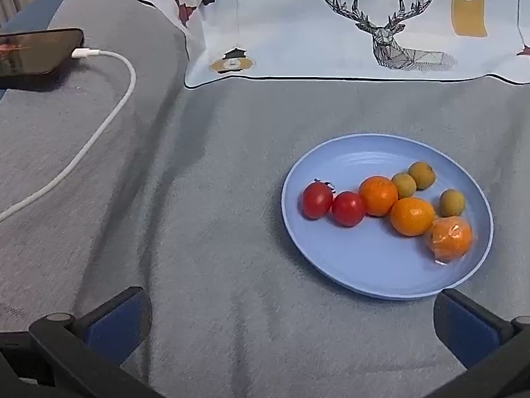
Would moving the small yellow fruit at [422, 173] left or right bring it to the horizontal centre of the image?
left

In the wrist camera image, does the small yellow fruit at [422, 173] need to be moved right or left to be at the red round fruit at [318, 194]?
left

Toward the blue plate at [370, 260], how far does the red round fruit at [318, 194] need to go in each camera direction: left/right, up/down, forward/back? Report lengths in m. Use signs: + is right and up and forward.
(0.045, -0.058, -0.021)

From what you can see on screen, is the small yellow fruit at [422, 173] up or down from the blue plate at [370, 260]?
up

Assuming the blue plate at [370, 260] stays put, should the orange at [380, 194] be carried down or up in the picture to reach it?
down

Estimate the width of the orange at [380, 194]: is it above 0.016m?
Yes

